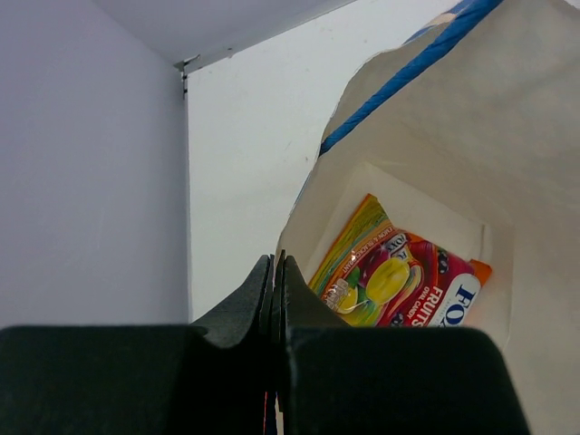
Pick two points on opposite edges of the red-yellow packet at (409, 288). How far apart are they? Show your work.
Real size ≈ 14.6 cm
Endpoints: (334, 243), (462, 321)
Size in the image = √((462 - 334)² + (321 - 243)²) = 150 px
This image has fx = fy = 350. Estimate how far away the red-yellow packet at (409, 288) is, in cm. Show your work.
Distance from the camera = focal length × real size / size in the image = 350 × 14.6 / 150 = 34.1 cm
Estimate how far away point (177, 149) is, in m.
0.62
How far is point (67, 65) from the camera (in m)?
0.45
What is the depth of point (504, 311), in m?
0.34
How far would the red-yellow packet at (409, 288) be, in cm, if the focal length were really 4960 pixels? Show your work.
Distance from the camera = focal length × real size / size in the image = 4960 × 14.6 / 150 = 482.8 cm
